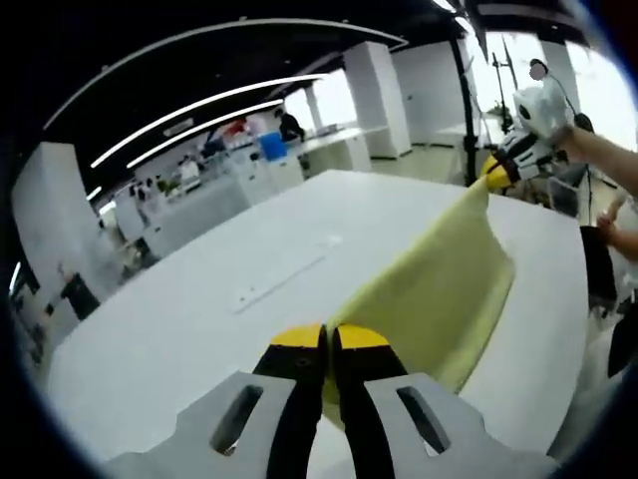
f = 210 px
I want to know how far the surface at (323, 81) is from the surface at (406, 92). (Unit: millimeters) 2210
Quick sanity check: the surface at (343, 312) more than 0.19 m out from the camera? No
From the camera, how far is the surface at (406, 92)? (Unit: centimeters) 361.1
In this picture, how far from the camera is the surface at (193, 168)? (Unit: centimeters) 447.9
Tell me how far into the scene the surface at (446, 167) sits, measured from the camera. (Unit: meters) 2.836
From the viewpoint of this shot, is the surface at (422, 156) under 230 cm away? No
